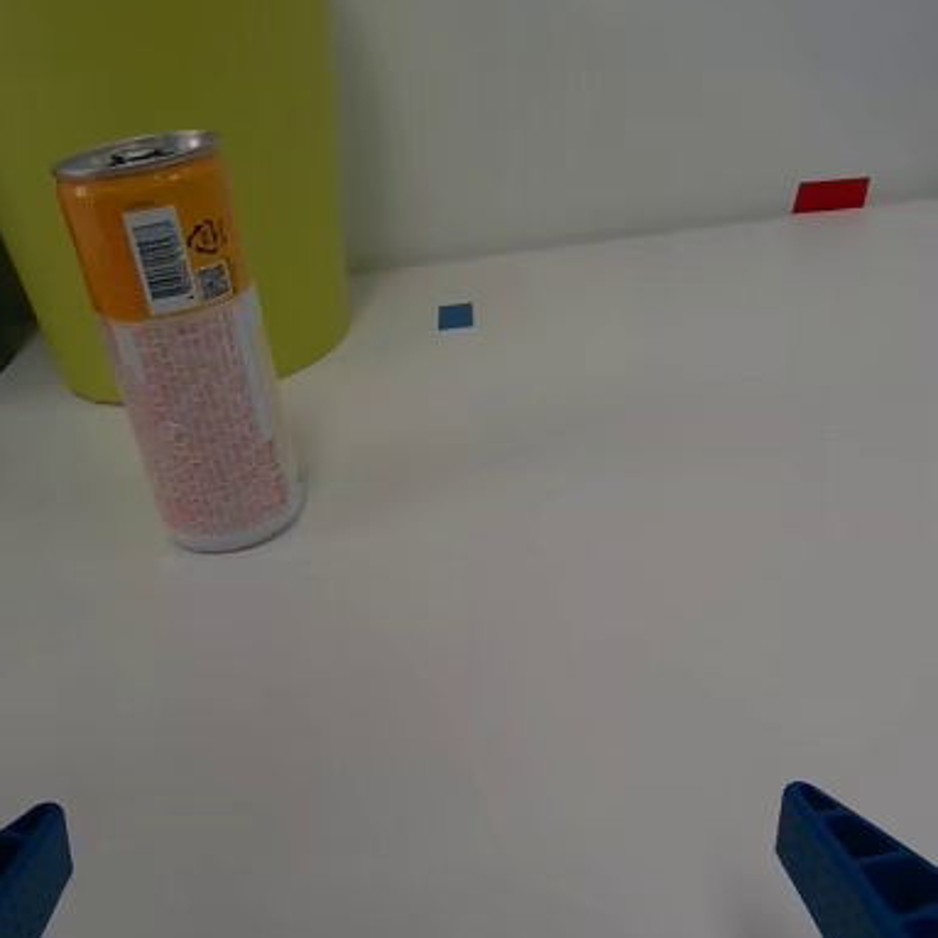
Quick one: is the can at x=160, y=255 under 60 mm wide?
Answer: yes
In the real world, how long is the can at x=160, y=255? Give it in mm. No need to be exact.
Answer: around 136 mm
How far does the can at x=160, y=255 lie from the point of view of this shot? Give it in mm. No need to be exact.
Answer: around 283 mm
